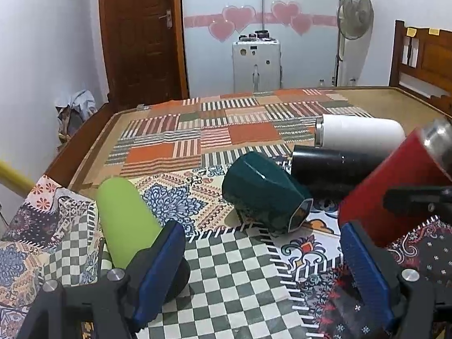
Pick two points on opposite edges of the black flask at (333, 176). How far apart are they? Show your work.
Physical span: about 6.4 cm
Edge pixels: (330, 199), (337, 150)
Apparent span = sqrt((337 - 330)^2 + (199 - 150)^2) = 49 px
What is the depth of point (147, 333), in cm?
16.2
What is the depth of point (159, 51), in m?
2.342
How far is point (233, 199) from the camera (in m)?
0.279
